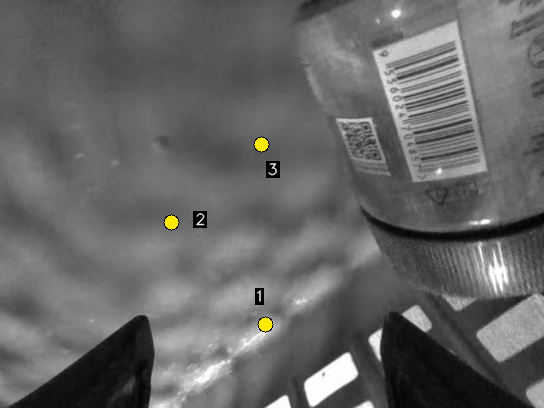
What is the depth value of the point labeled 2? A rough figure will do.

~5 in

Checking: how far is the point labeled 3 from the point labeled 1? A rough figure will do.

~3 in

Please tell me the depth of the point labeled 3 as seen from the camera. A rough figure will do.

~5 in

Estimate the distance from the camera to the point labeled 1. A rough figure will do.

~7 in

